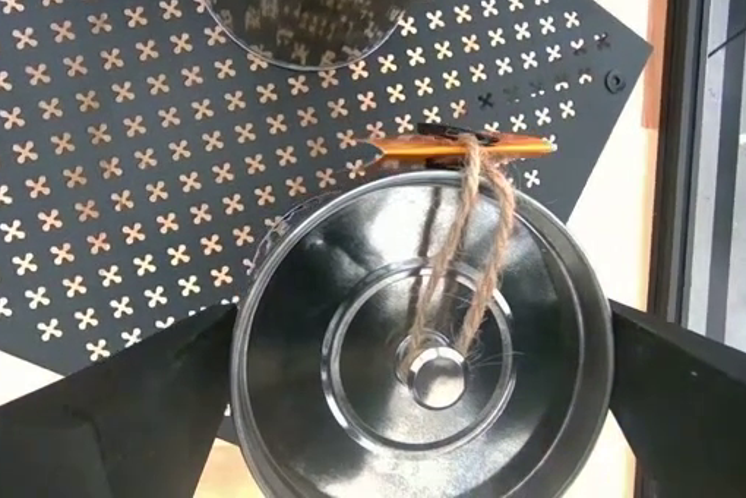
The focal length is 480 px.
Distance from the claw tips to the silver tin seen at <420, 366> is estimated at 0.021 m.
